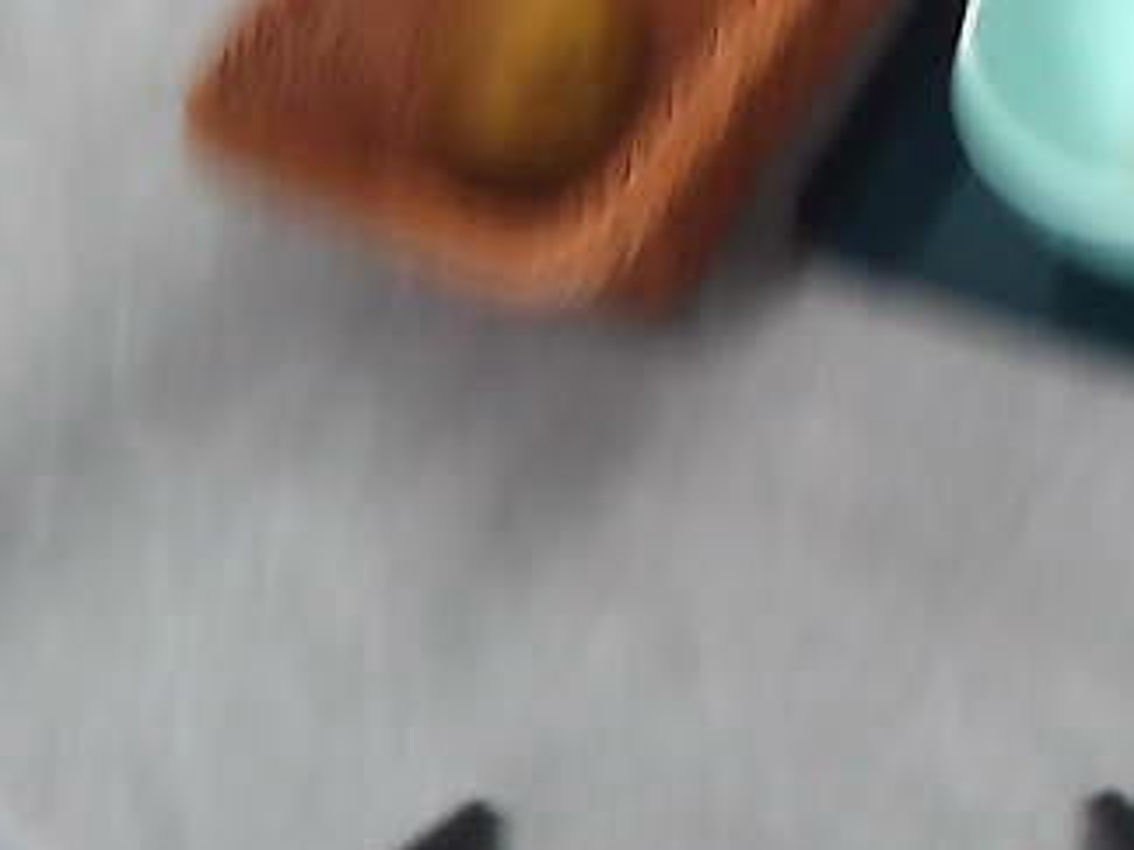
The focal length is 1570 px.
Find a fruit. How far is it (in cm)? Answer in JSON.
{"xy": [540, 54], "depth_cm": 46.0}
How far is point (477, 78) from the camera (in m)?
0.463
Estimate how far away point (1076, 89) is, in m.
0.411
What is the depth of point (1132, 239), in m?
0.357
